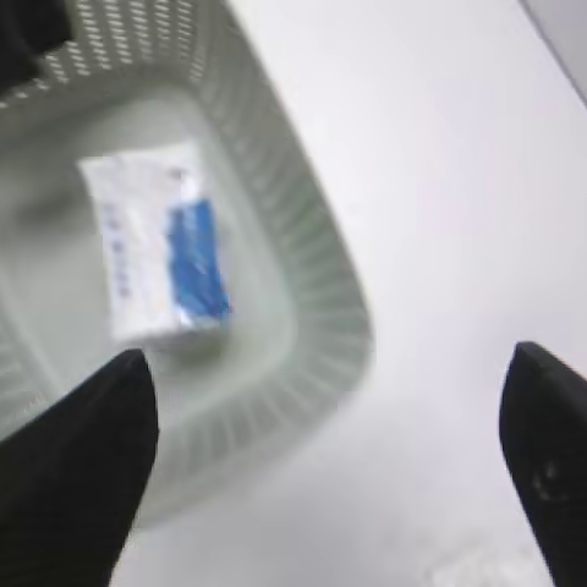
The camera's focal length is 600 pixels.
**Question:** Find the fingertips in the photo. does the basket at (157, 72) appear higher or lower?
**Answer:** In the photo, the basket at (157, 72) appears higher than the fingertips.

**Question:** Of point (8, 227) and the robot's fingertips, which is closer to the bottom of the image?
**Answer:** The robot's fingertips are closer to the bottom edge than point (8, 227).

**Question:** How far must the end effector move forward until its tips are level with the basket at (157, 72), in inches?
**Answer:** About 11.3 in.

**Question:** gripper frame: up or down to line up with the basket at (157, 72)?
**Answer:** Shift up.

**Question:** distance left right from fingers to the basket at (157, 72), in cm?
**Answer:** Probably 10.2 cm left.

